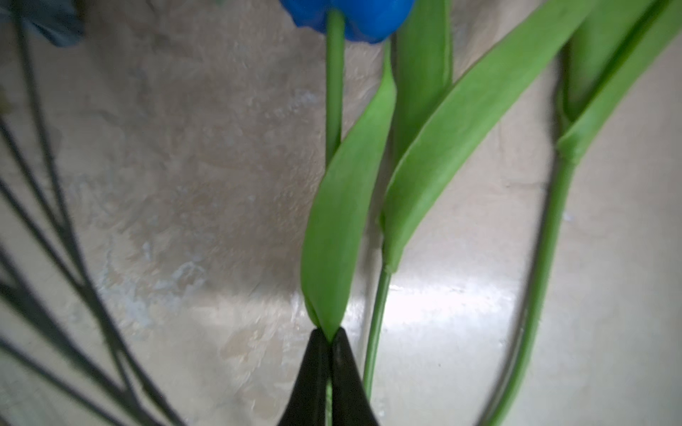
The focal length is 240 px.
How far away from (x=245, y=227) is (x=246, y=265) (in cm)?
1.7

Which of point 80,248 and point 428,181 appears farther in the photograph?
point 80,248

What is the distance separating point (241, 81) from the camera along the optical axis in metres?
0.095

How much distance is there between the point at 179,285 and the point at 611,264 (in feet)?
0.634

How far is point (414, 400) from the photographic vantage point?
12.1 centimetres

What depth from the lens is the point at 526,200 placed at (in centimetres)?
9.8

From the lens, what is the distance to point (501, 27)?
87mm

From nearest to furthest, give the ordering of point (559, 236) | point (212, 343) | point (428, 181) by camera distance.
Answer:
point (428, 181), point (559, 236), point (212, 343)

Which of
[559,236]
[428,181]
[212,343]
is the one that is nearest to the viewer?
[428,181]

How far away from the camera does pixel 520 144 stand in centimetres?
9.4

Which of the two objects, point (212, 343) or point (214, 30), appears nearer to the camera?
point (214, 30)

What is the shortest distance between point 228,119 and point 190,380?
12.7 cm

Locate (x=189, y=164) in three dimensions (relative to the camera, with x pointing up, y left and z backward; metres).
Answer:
(0.017, 0.060, -0.103)

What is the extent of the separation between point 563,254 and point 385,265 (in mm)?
79

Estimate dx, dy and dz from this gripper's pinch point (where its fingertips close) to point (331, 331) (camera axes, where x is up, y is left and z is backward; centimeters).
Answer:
(0.8, -0.2, 0.8)

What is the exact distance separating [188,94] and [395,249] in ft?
0.329

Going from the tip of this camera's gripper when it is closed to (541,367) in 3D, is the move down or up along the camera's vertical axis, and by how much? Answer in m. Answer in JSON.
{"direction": "down", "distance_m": 0.021}

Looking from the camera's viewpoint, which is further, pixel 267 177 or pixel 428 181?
pixel 267 177

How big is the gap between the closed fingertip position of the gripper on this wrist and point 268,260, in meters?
0.041

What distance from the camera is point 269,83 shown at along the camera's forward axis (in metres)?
0.095

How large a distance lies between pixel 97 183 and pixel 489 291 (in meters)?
0.182

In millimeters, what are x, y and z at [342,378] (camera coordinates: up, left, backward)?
(-46, -4, -67)

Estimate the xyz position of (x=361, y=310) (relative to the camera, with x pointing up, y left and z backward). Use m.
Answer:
(-0.046, -0.016, -0.112)

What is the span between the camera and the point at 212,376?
125 millimetres

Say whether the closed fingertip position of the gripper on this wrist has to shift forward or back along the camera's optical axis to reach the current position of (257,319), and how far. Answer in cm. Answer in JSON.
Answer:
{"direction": "forward", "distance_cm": 2.2}

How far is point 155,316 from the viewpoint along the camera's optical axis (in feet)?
0.391

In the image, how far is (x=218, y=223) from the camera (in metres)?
0.108
